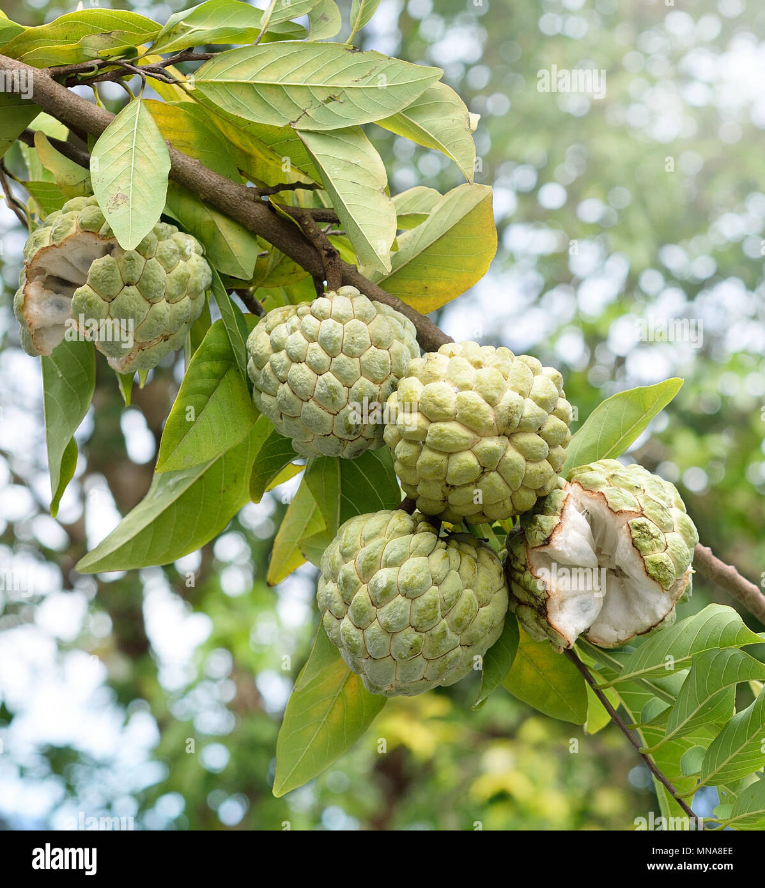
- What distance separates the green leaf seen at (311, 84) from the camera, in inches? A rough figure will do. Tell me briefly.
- The green leaf seen at (311, 84) sits 22 in from the camera.
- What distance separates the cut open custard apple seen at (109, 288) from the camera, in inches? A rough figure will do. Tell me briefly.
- The cut open custard apple seen at (109, 288) sits 21 in from the camera.
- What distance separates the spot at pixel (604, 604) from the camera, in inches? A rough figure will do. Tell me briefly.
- The spot at pixel (604, 604) sits 22 in from the camera.
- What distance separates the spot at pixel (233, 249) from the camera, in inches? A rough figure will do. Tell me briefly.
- The spot at pixel (233, 249) sits 23 in from the camera.
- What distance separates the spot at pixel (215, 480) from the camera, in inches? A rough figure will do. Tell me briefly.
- The spot at pixel (215, 480) sits 26 in from the camera.
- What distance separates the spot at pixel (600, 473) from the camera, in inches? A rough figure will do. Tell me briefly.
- The spot at pixel (600, 473) sits 22 in from the camera.
